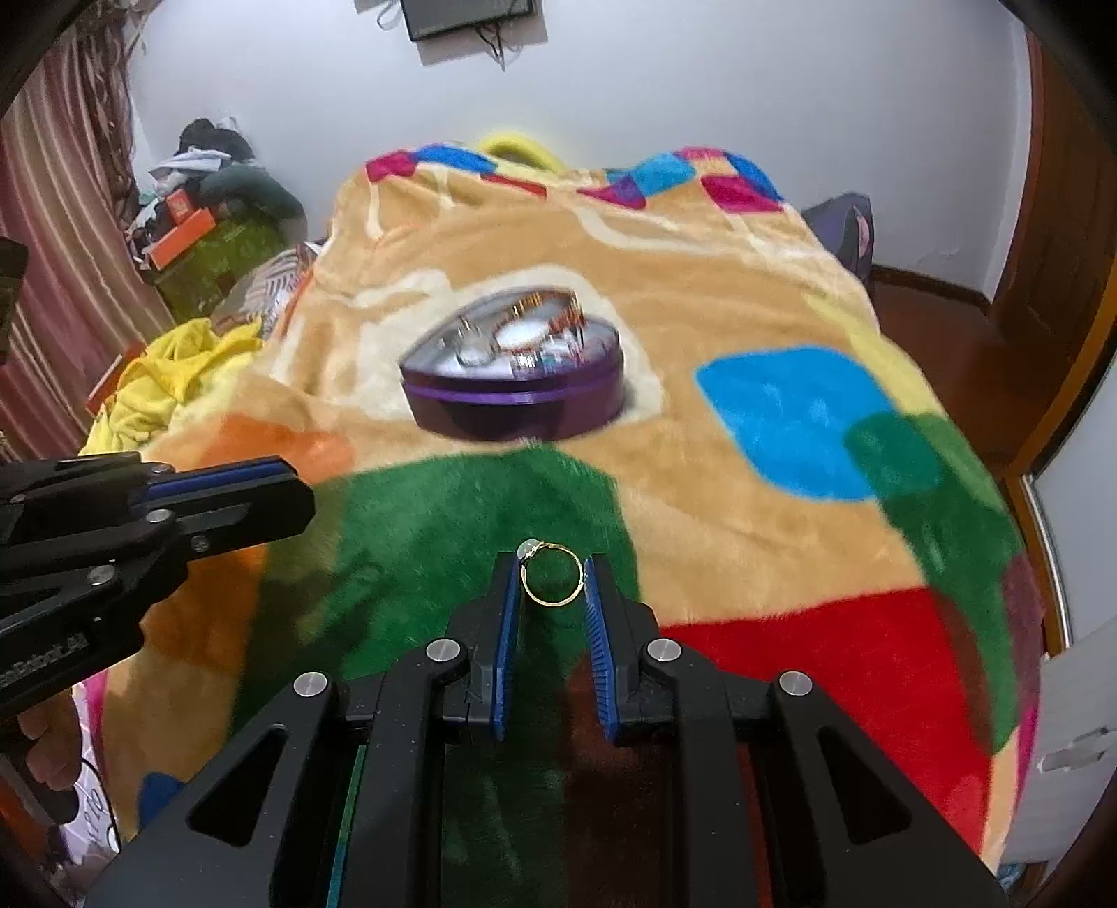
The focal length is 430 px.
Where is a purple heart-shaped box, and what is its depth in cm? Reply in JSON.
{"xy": [560, 395], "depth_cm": 16.9}
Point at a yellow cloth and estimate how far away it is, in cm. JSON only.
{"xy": [183, 360], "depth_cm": 50.4}
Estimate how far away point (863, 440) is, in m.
0.152
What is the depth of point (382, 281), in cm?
32.2
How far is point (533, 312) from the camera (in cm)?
23.3
